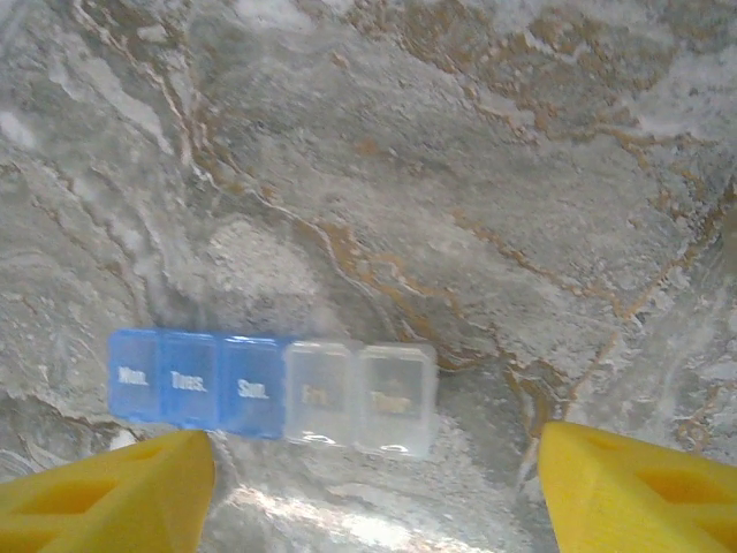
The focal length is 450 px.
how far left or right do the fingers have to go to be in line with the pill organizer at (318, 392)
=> left: 20 mm
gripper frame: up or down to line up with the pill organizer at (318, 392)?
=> down
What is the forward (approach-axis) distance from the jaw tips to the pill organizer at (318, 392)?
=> approximately 64 mm
